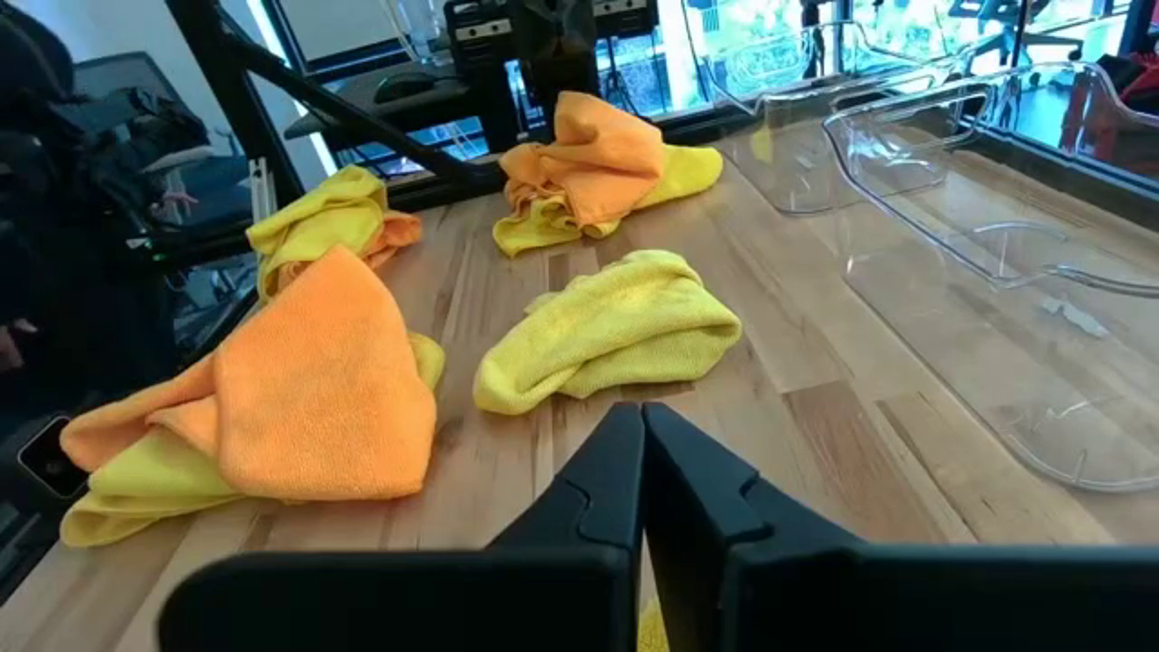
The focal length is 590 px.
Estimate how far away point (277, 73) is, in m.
0.656
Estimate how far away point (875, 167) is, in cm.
56.2
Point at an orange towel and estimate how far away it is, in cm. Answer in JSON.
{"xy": [303, 404], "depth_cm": 34.5}
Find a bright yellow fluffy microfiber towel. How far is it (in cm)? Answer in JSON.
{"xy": [634, 326], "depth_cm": 35.0}
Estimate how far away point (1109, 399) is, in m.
0.283
